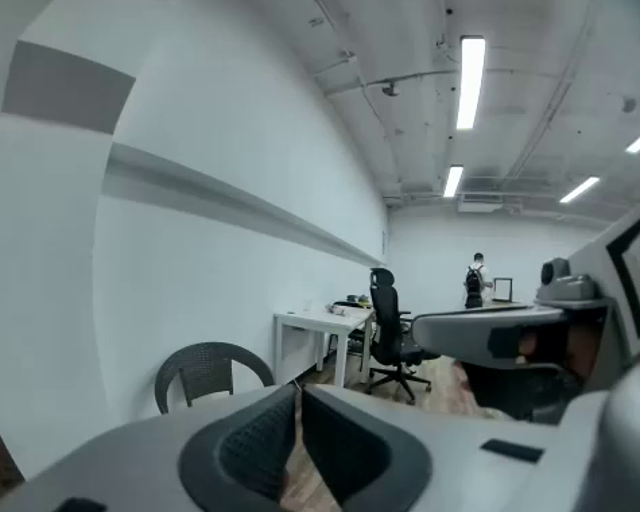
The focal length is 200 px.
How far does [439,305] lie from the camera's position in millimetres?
4629

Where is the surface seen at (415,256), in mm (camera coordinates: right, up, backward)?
(2463, 18, -5074)

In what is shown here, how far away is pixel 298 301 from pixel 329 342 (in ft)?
3.016

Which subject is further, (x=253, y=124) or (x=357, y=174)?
(x=357, y=174)

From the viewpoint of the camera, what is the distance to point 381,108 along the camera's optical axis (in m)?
2.601

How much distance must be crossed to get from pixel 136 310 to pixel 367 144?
3.641m

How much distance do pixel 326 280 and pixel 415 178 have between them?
356.2 cm

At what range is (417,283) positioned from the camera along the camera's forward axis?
4.940 m

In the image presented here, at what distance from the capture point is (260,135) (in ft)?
3.829

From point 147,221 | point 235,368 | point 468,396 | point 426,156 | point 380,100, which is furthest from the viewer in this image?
point 426,156

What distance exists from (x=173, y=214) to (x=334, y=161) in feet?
6.201

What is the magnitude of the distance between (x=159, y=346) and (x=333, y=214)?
1.883m

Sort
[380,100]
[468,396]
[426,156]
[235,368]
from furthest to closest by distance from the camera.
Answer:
[426,156] > [380,100] > [468,396] > [235,368]

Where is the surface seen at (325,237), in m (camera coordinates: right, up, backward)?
(0.061, 0.202, -2.248)

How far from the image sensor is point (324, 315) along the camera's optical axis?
1507 millimetres

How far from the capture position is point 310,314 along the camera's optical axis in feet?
5.040

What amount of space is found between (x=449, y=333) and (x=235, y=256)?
122.0 centimetres

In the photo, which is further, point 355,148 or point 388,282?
point 355,148

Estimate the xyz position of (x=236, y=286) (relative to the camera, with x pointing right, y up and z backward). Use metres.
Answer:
(-0.513, -0.181, -1.169)

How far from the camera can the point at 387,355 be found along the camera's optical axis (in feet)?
5.390

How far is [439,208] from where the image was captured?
16.579 ft

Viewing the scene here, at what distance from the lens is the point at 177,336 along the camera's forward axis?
2.606 feet

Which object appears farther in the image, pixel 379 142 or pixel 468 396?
pixel 379 142
